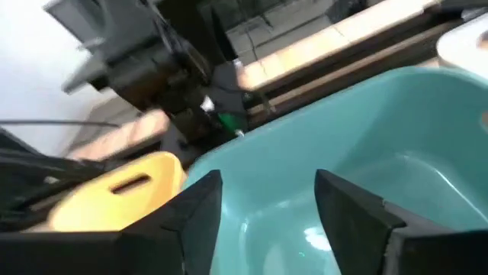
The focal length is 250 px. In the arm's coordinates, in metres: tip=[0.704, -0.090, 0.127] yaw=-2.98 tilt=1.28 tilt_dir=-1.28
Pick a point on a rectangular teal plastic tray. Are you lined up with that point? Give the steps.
Rectangular teal plastic tray: at (396, 145)
Going straight down, the gripper lands: below the picture
Offset right in the picture ≈ 0.082 m
Offset up in the picture ≈ 0.079 m
Picture right, in the arm's axes = (cos(yaw), sin(yaw)) = (cos(-2.98), sin(-2.98)) = (-0.987, -0.161)
Picture up, in the arm's axes = (-sin(yaw), cos(yaw)) = (0.161, -0.987)
Move = offset right × picture right + offset up × picture up = 0.082 × (-0.987, -0.161) + 0.079 × (0.161, -0.987) = (-0.068, -0.091) m
New position = tip + move = (0.704, -0.090) + (-0.068, -0.091) = (0.636, -0.181) m
Length of the move = √((-0.068)² + (-0.091)²) = 0.114 m
Lined up (within 0.02 m)? 0.114 ≥ 0.02, so no
